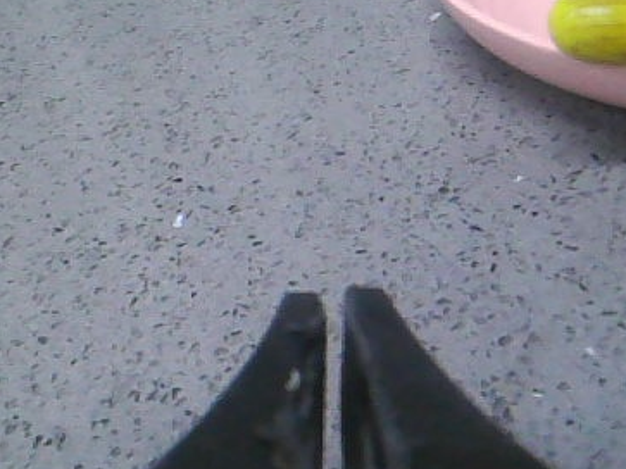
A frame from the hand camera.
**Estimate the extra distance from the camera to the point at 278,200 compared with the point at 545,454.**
2.7 inches

